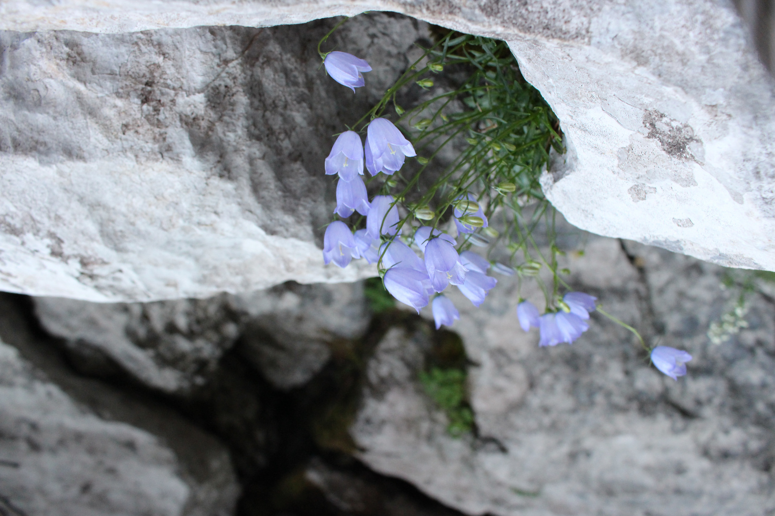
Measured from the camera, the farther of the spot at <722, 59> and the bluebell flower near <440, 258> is the bluebell flower near <440, 258>.
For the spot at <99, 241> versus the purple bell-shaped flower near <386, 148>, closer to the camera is the purple bell-shaped flower near <386, 148>.
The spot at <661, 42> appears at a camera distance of 14 centimetres.
